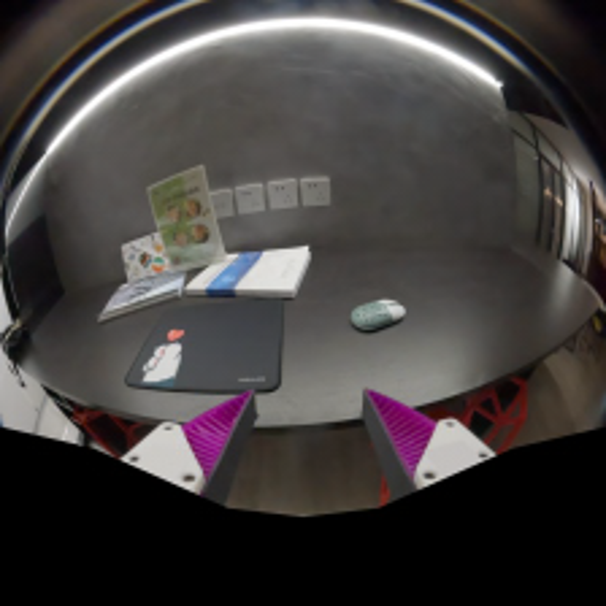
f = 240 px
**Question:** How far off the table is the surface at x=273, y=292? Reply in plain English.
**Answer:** Its height is 1.6 cm.

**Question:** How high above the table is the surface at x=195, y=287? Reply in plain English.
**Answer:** It's 2.2 cm up.

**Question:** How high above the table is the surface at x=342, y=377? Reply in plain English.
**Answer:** It's 0.0 cm up.

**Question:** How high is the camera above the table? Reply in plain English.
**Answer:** It's 27.1 cm up.

